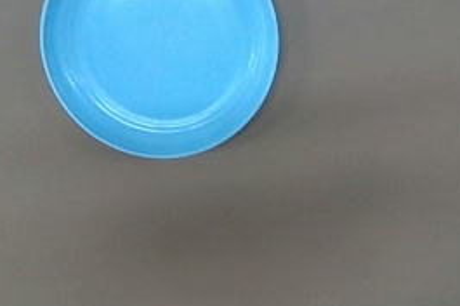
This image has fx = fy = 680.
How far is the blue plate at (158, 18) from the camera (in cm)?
56.3
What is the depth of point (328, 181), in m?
0.609
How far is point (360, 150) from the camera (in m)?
0.602
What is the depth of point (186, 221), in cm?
61.8
